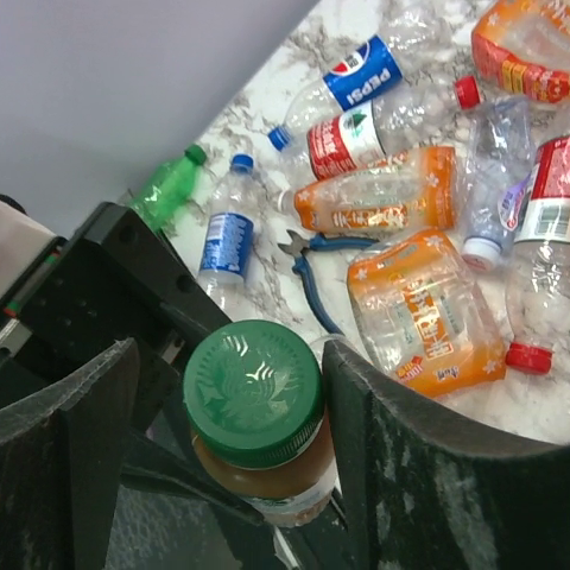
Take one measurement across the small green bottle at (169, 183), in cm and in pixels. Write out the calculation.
True span ≈ 6.4 cm
Endpoints: (155, 170), (187, 199)
Span in the image = √((187 − 155)² + (199 − 170)²) = 43 px
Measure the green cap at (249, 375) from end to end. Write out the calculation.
True span ≈ 4.0 cm
Endpoints: (241, 322), (265, 466)
Span in the image = √((265 − 241)² + (466 − 322)²) = 146 px
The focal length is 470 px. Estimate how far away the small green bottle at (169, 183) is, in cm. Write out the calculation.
Distance = focal length × true span / span in the image = 470 × 6.4 / 43 = 70.0 cm
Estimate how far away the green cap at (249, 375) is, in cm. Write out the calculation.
Distance = focal length × true span / span in the image = 470 × 4.0 / 146 = 12.9 cm
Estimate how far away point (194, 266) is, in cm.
66.9
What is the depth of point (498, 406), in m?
0.404
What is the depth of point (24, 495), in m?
0.075
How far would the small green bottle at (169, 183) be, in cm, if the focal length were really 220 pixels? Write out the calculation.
Distance = focal length × true span / span in the image = 220 × 6.4 / 43 = 32.7 cm
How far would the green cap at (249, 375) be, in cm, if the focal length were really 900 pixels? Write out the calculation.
Distance = focal length × true span / span in the image = 900 × 4.0 / 146 = 24.7 cm
